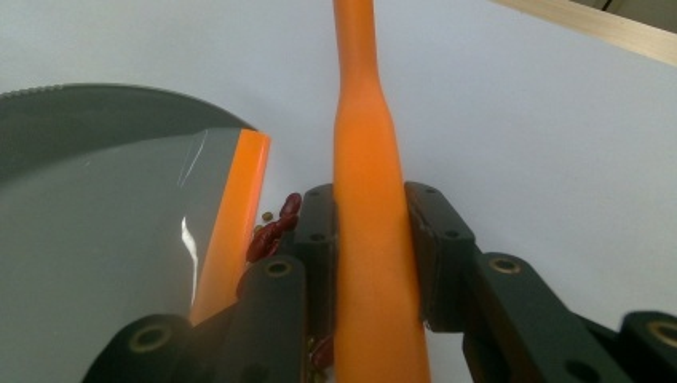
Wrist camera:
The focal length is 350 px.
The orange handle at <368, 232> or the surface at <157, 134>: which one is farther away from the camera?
The surface at <157, 134>.
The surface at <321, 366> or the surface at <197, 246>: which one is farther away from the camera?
The surface at <197, 246>.
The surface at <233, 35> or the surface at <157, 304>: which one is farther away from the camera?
The surface at <233, 35>.
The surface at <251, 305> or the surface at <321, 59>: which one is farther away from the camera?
The surface at <321, 59>.
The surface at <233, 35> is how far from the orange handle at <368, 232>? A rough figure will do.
About 232 mm.
